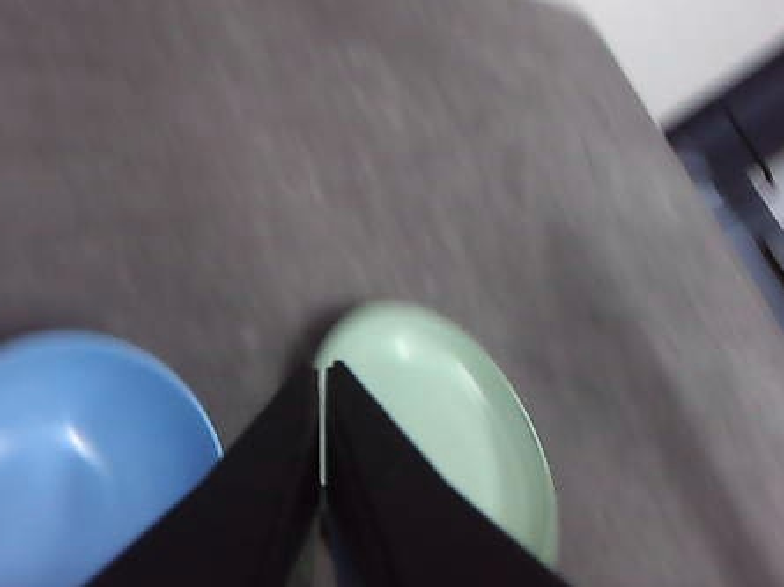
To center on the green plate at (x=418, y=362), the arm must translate right.
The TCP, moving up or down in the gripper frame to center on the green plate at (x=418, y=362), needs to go 234 millimetres down.
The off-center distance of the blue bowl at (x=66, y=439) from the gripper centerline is 125 millimetres left.
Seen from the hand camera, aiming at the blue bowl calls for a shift down.
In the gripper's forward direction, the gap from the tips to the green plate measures 377 millimetres.
